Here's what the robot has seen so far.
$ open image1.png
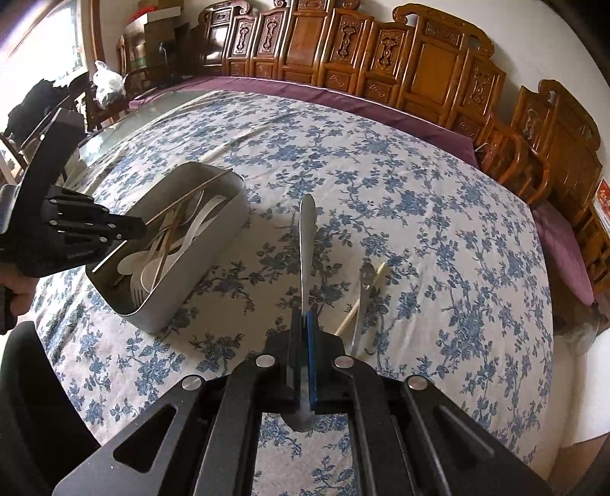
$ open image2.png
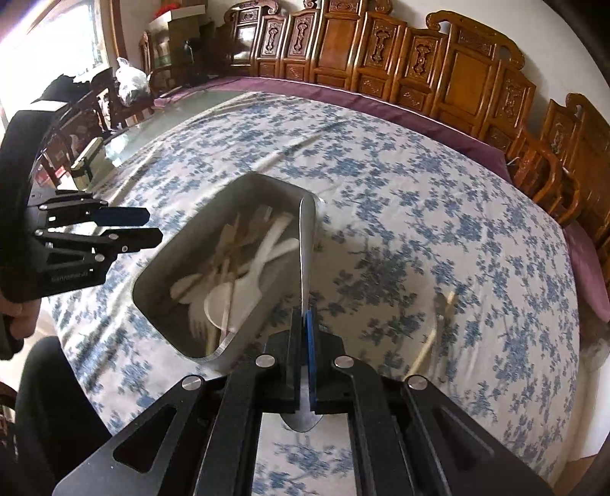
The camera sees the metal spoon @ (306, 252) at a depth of 14.4 cm.
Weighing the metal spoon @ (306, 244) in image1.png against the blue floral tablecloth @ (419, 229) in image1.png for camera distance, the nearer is the metal spoon.
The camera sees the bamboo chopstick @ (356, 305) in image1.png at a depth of 23.9 cm.
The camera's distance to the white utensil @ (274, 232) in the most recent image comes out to 26.2 cm.
